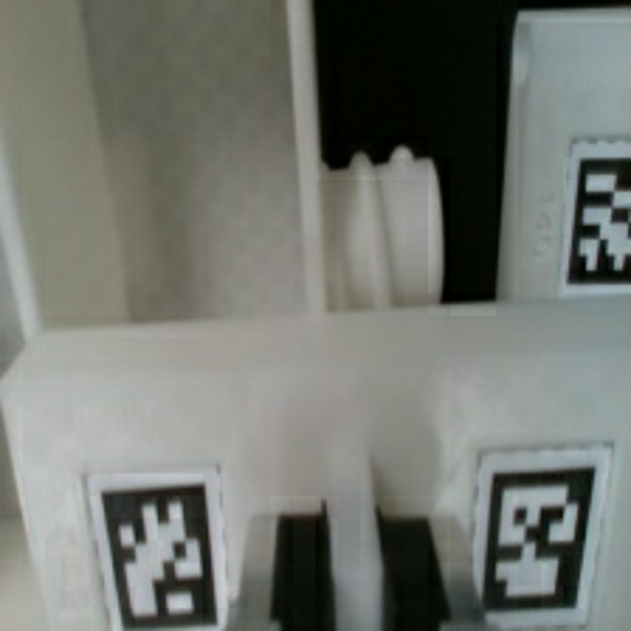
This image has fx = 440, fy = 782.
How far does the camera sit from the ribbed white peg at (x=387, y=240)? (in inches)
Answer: ~3.7 inches
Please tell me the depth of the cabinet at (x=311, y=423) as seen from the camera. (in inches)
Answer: ~2.9 inches
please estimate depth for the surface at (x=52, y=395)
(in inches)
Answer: ~2.8 inches
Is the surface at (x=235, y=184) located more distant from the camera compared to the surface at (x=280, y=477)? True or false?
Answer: true
